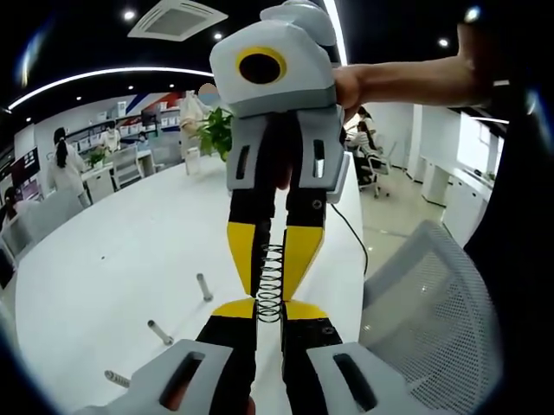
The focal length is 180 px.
Figure out whether point [235, 243] or point [138, 93] is nearer the camera. Point [235, 243].
Need the closer of point [423, 177] and point [357, 216] to the camera. Point [357, 216].
Less than 2 ft from the camera: is that where point [190, 287] is? (Y/N) Y.
Say which is more distant from the camera: point [196, 73] or point [125, 182]. Point [196, 73].
Distance, point [125, 182] to point [190, 287]? Give it in feet. A rough figure will do. Approximately 9 ft.
